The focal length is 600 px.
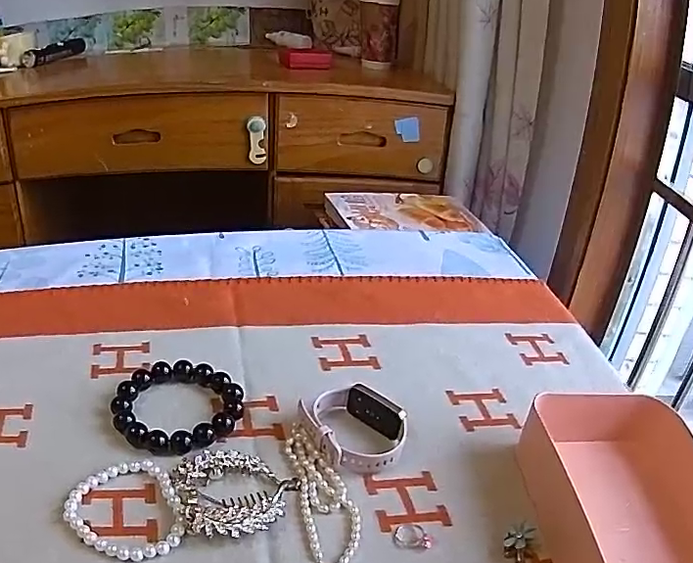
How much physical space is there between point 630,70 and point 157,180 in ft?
2.89

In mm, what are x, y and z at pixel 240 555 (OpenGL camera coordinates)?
(-54, -148, -298)

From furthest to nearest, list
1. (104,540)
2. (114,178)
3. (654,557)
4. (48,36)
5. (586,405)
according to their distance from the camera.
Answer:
(48,36), (114,178), (586,405), (654,557), (104,540)

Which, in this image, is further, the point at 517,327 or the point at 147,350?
the point at 517,327

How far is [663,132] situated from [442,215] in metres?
0.41

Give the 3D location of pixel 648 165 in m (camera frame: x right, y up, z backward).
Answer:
(0.513, 0.214, -0.915)

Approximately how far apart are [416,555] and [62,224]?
1082 mm

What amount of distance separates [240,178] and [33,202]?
421mm

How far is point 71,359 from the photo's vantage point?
1.396 feet

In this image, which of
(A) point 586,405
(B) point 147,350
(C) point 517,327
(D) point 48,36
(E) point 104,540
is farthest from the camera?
(D) point 48,36

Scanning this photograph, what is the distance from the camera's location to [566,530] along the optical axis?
31.1 centimetres

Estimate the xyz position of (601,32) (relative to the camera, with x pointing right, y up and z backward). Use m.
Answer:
(0.435, 0.422, -0.876)

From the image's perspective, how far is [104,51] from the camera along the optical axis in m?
1.42

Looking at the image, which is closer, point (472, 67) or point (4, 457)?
point (4, 457)

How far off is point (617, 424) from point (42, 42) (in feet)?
5.12

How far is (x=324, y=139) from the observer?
44.03 inches

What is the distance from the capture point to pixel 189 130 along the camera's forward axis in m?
1.07

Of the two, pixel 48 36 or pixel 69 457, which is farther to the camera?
pixel 48 36

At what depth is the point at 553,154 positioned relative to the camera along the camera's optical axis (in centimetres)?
106.7

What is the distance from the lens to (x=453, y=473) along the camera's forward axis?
0.37 m

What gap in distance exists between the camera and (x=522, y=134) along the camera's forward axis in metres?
1.12

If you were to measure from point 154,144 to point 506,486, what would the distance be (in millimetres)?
919

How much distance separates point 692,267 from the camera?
2.813ft
